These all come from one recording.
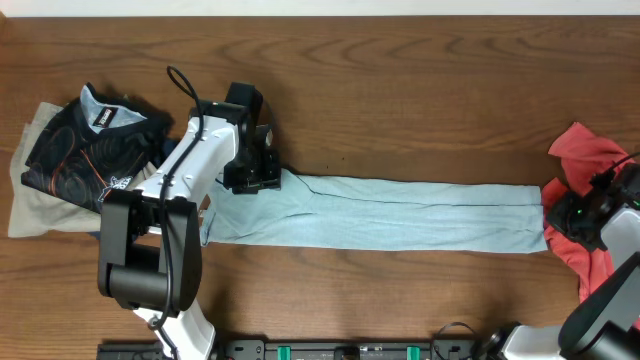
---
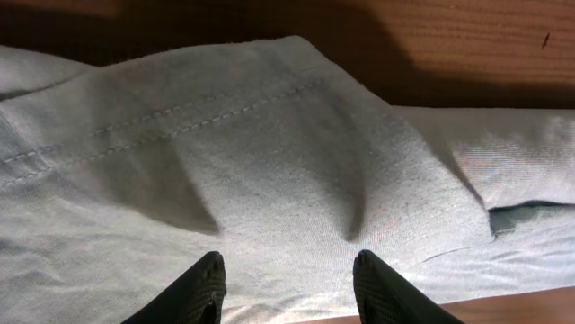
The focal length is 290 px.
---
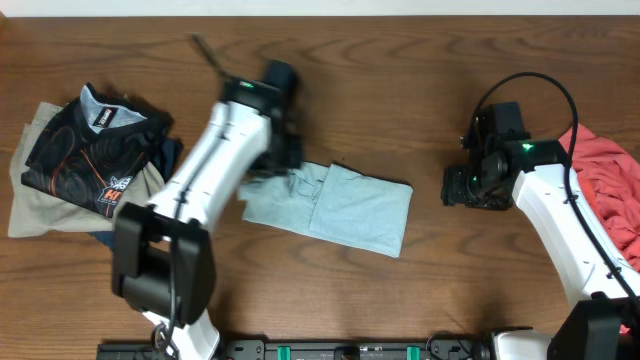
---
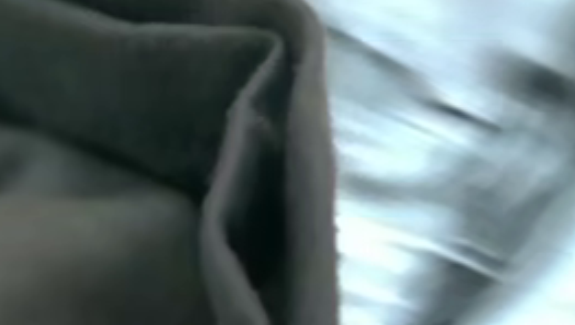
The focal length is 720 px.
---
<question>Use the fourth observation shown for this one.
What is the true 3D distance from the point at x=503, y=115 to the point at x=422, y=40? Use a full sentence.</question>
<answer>A string stretched from the point at x=503, y=115 to the point at x=422, y=40 would measure 1.2 in.</answer>
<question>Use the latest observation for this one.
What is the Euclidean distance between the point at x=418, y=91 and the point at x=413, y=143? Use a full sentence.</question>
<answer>The Euclidean distance from the point at x=418, y=91 to the point at x=413, y=143 measures 0.6 in.</answer>
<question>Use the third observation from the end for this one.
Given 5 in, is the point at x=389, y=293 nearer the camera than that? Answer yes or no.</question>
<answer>Yes</answer>
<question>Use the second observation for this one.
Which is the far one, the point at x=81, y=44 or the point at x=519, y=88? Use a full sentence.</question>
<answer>Of the two, the point at x=81, y=44 and the point at x=519, y=88, the farther is the point at x=519, y=88.</answer>
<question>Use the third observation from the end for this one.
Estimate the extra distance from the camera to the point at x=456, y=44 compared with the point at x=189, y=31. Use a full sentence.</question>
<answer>The extra depth of the point at x=456, y=44 over the point at x=189, y=31 is 0.8 in.</answer>
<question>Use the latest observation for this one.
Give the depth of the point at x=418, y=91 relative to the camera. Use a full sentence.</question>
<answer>The depth of the point at x=418, y=91 is 7.3 in.</answer>
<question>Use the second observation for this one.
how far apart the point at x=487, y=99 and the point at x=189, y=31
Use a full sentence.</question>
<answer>The straight-line distance between the point at x=487, y=99 and the point at x=189, y=31 is 5.1 in.</answer>
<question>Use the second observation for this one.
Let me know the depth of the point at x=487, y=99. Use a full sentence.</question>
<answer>The photo places the point at x=487, y=99 at a depth of 5.3 in.</answer>
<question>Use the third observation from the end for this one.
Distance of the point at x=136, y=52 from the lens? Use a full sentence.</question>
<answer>In camera coordinates, the point at x=136, y=52 has a depth of 3.8 in.</answer>
